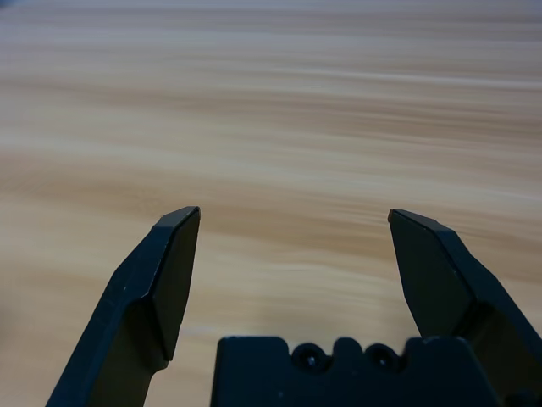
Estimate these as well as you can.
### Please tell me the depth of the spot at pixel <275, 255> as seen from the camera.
Depth: 240 millimetres.

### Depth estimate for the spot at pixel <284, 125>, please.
About 319 millimetres.

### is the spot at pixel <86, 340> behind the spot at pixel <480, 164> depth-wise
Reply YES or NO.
NO.

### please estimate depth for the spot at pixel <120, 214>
Maybe 282 millimetres.

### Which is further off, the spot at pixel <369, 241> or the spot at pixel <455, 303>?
The spot at pixel <369, 241>, it's more distant.

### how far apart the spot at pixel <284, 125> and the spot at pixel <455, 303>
Straight line: 256 millimetres.

